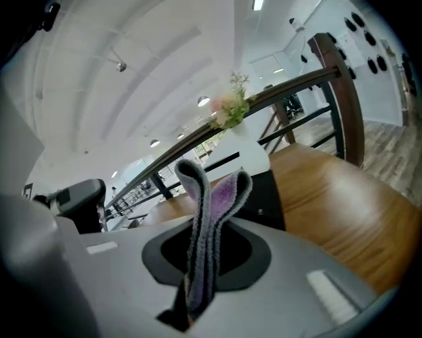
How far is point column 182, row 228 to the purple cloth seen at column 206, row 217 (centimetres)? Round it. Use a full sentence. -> The purple cloth seen at column 206, row 217 lies at a distance from point column 182, row 228 of about 2 centimetres.
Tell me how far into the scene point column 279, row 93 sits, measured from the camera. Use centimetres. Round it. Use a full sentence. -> Relative to the camera, point column 279, row 93 sits at a depth of 40 centimetres.
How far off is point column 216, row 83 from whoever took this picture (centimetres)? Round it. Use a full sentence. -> The range from the camera to point column 216, row 83 is 429 centimetres.
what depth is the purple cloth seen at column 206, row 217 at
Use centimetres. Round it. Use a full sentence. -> In this image, the depth of the purple cloth seen at column 206, row 217 is roughly 8 centimetres.
